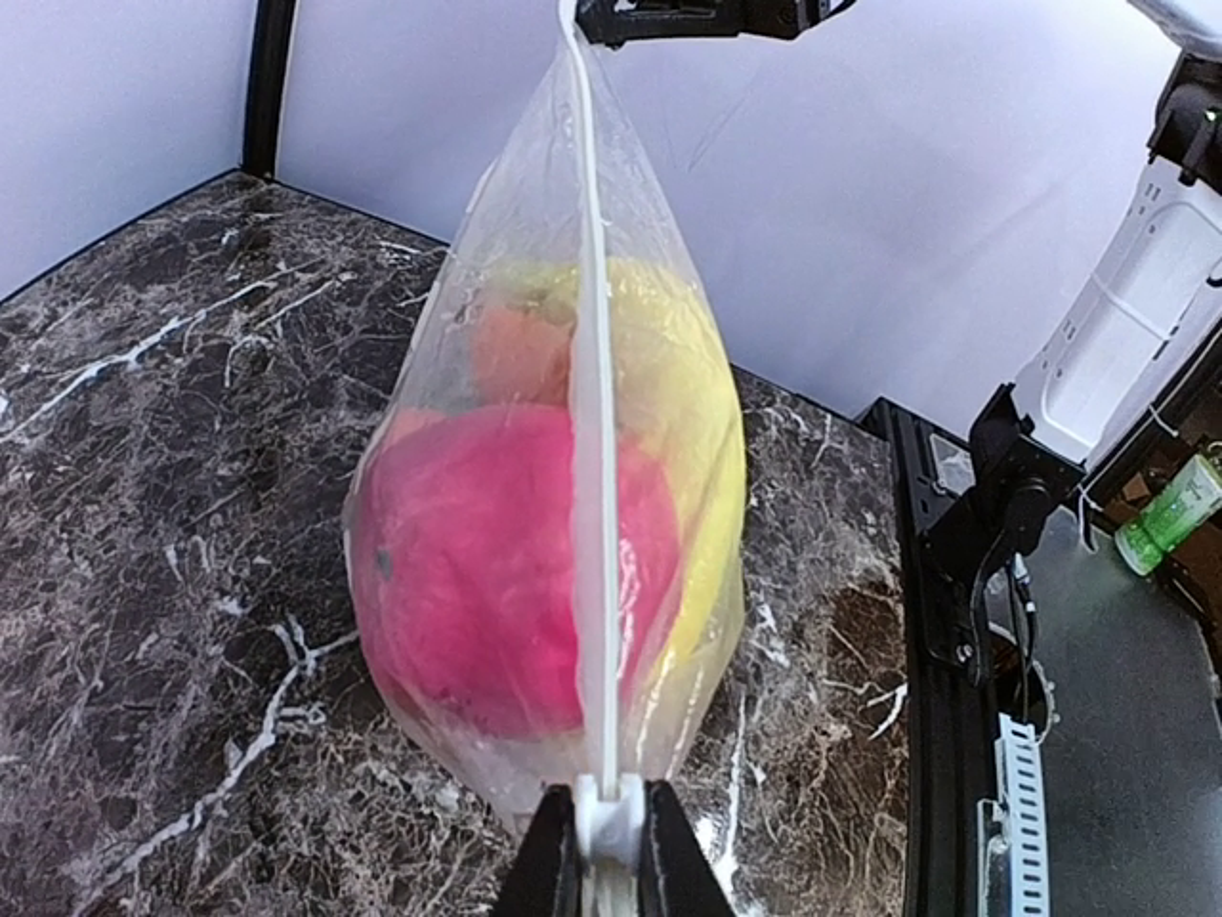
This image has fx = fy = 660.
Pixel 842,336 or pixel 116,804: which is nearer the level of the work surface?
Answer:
pixel 116,804
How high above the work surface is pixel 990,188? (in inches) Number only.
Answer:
9.4
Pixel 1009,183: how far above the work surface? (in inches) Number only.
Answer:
9.9
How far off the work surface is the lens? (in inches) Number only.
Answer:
11.3
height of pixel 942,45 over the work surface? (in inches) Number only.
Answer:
12.9
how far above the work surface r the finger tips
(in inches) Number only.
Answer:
7.5
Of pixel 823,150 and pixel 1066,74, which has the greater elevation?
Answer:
pixel 1066,74
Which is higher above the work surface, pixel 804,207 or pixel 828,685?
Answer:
pixel 804,207
